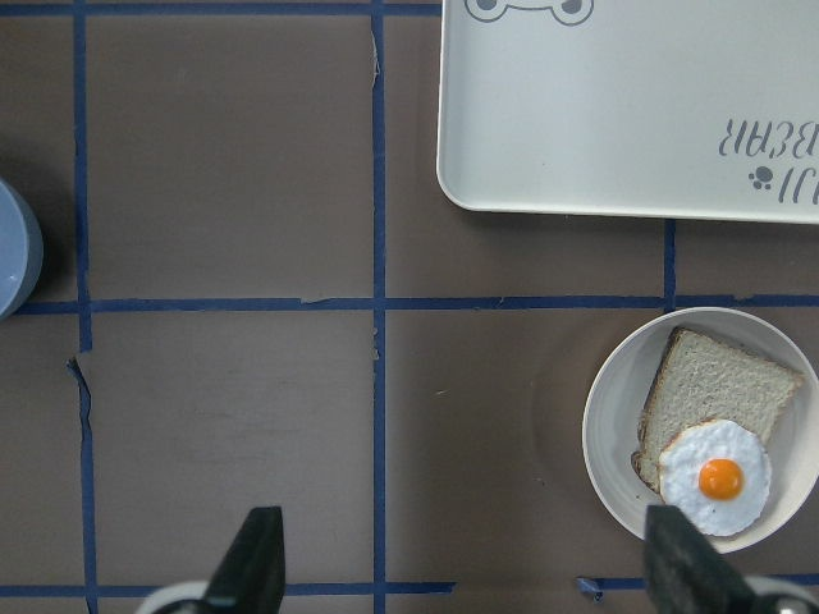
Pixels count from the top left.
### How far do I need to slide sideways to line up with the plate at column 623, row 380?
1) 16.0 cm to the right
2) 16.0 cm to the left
1) 16.0 cm to the right

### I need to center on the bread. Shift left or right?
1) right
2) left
1) right

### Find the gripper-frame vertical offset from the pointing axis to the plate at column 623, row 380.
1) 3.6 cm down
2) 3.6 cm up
1) 3.6 cm down

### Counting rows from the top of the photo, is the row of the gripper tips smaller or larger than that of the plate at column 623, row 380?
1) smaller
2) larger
2) larger

